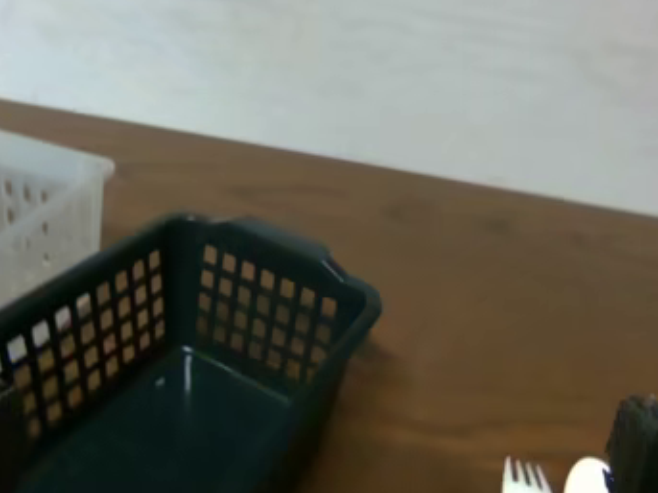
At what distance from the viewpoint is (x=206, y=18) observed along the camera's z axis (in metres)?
0.560

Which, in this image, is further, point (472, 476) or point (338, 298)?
point (472, 476)

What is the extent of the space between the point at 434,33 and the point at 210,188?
0.240 meters

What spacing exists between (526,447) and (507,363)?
0.066m

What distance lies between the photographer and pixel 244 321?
0.368m

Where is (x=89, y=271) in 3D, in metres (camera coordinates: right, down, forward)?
(-0.108, 0.011, 0.279)

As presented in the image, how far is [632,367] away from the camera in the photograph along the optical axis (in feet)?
1.354

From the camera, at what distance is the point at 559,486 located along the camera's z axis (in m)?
0.325

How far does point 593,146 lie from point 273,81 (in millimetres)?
307

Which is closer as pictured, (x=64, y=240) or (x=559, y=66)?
(x=64, y=240)

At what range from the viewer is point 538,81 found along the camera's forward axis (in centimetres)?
55.4

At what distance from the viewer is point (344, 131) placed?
604 millimetres

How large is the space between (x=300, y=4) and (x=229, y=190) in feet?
0.582

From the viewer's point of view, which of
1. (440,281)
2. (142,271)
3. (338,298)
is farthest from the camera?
(440,281)

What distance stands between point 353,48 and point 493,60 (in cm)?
12.5

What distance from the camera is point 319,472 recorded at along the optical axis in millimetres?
310

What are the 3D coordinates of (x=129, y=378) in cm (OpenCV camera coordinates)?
(-10.7, 7.0, 33.4)

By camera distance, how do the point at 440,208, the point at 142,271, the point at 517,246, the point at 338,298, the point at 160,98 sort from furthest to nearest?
the point at 160,98 → the point at 440,208 → the point at 517,246 → the point at 142,271 → the point at 338,298

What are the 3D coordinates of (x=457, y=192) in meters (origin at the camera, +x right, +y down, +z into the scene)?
(0.123, -0.052, 0.598)

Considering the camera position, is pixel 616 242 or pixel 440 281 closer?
pixel 440 281

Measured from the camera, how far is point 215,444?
314 millimetres

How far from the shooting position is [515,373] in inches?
15.44

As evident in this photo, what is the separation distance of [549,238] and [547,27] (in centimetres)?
18.2
